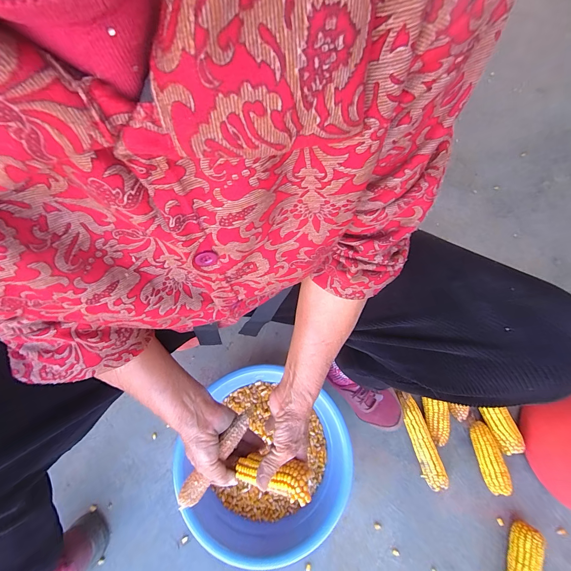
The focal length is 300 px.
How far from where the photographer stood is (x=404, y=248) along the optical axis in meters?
0.296

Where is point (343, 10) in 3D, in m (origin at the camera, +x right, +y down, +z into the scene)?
(0.019, -0.090, 0.098)

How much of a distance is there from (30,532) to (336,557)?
0.507 metres

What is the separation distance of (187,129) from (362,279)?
21.3cm

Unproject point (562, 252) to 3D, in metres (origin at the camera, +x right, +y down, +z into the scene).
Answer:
(0.764, -0.092, 0.825)

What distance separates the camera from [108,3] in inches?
3.25

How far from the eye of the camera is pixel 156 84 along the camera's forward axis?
0.340ft

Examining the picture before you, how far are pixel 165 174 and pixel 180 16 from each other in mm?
75

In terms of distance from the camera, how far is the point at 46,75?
9.6cm

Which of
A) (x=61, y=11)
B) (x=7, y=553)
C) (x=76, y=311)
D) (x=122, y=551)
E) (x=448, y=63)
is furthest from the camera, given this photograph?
(x=122, y=551)

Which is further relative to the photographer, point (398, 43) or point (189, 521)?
point (189, 521)

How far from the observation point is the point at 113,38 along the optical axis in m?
0.092

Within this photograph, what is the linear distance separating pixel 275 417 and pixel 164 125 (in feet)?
1.178

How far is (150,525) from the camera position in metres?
0.577

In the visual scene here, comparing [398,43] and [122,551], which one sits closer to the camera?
[398,43]

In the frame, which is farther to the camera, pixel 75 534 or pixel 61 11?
pixel 75 534

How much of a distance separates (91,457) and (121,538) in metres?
0.162

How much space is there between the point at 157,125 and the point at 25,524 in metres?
0.507

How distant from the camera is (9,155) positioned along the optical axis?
4.43 inches

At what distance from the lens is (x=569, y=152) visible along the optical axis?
98.5 centimetres

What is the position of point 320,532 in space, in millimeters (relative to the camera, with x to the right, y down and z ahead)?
(56, 401, 484)

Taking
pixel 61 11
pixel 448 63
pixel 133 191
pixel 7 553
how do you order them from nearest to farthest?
pixel 61 11 → pixel 448 63 → pixel 133 191 → pixel 7 553

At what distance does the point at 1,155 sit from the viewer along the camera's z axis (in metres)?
0.113
